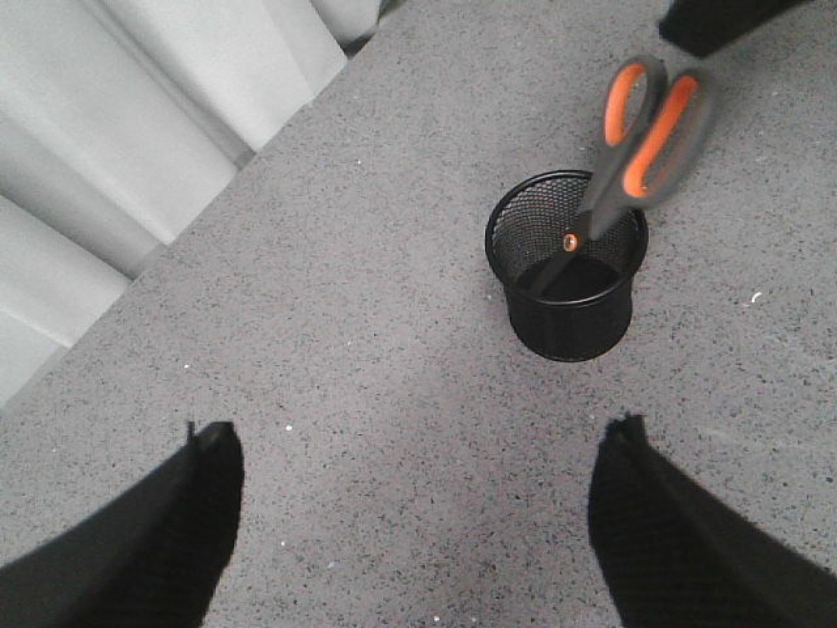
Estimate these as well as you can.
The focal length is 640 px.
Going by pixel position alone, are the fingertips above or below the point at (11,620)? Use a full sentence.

The fingertips appear above the point at (11,620) in the image.

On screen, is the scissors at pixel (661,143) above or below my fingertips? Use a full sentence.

In the 2D image, the scissors at pixel (661,143) is above the fingertips.

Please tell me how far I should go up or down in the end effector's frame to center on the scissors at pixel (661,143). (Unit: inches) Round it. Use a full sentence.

In gripper coordinates, the vertical correction needed to align with the scissors at pixel (661,143) is 1in up.

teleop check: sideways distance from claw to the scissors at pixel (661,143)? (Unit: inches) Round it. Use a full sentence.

The side-to-side move that centers the gripper on the scissors at pixel (661,143) is 5in to the right.

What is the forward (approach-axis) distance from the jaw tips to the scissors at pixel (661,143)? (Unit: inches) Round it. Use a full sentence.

In the pointing direction, the distance still to close between the jaws and the scissors at pixel (661,143) is 9in.

